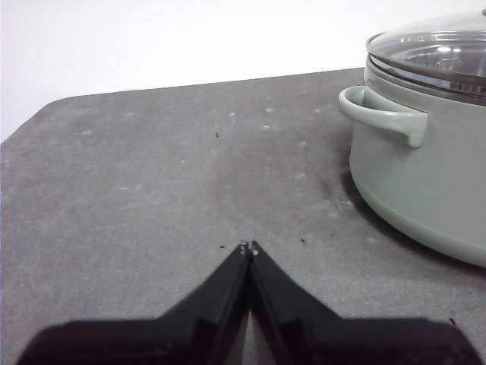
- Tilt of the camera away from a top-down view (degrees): 58
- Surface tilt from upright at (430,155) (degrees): 2
